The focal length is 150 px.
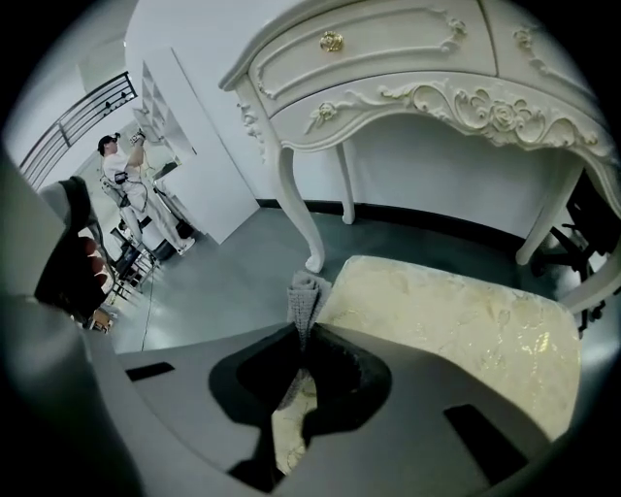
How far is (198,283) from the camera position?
3.415ft

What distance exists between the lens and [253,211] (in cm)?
141.4

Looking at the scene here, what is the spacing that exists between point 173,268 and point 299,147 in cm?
206.6

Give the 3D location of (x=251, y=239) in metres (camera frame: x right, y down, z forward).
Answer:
(-0.459, -0.094, 1.135)

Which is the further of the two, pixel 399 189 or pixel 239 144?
pixel 239 144

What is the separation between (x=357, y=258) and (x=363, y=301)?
0.213 feet

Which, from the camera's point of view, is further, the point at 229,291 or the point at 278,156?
the point at 229,291

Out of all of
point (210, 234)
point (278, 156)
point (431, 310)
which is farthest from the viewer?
point (210, 234)

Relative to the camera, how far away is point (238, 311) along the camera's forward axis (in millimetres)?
762

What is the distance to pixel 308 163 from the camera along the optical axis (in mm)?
782

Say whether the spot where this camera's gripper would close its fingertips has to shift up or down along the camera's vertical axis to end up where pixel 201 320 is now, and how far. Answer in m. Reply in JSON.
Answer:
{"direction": "down", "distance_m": 0.417}

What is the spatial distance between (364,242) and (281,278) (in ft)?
1.598

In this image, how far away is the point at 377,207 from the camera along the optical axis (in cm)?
72.5

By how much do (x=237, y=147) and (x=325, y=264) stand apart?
3.753 feet

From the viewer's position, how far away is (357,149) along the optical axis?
1.865ft

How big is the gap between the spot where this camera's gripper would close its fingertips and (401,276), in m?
0.106

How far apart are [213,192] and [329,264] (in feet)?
3.768

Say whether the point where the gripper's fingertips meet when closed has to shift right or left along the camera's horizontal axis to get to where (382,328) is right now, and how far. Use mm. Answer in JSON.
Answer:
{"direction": "right", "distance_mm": 69}

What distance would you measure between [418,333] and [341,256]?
649 millimetres

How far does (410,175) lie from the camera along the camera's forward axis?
1.691ft

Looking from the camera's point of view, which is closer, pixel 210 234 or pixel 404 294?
pixel 404 294

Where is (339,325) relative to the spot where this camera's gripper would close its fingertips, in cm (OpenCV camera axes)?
(3.5, 1.5, 1.7)

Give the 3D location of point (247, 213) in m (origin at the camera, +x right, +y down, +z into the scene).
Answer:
(-0.606, -0.377, 1.376)

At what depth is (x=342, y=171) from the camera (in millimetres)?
599

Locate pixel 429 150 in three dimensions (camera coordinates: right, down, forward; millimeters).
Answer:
(460, -382, 399)

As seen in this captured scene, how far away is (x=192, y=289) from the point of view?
1.024 m

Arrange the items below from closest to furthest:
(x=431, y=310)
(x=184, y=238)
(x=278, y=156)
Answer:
(x=431, y=310)
(x=278, y=156)
(x=184, y=238)
